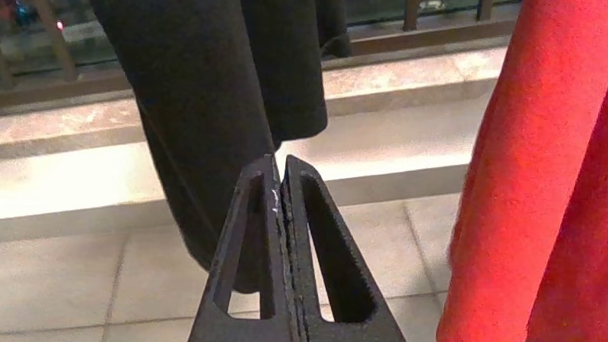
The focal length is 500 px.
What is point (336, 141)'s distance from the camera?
980 millimetres

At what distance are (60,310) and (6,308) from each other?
0.121 m

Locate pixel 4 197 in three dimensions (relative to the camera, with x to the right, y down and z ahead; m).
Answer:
(-0.653, 0.057, 0.997)

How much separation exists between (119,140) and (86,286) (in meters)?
0.317

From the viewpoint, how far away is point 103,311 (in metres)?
0.923

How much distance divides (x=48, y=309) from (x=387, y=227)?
27.85 inches

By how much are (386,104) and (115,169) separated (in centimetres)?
55.1

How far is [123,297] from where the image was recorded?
94.8 centimetres

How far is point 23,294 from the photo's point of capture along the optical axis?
3.139 ft

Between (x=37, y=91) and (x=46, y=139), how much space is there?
0.409 ft

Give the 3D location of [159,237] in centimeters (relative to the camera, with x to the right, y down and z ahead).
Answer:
(-32.2, 14.8, 106.2)

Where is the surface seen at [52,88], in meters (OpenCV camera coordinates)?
(-0.522, -0.173, 0.970)

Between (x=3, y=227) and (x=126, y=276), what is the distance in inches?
12.94

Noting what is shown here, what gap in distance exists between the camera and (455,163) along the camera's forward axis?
104.5cm

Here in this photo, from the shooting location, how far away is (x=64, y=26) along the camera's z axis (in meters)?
0.929

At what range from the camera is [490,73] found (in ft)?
2.968

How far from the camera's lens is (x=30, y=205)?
1.011m

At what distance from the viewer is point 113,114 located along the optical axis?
95.4cm
